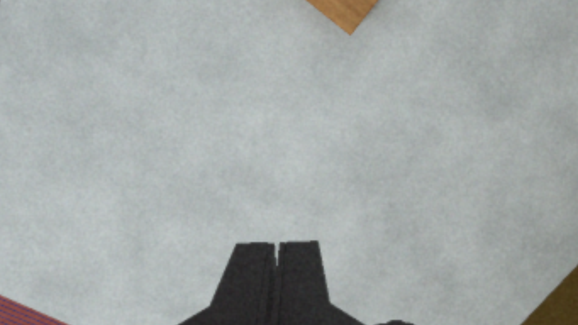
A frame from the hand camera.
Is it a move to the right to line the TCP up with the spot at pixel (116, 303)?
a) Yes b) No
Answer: b
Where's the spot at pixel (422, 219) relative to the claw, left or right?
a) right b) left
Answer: a
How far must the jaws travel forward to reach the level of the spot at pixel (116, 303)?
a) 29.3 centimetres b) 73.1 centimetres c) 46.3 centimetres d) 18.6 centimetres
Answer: a
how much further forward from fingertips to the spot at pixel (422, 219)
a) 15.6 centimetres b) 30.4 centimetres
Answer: b
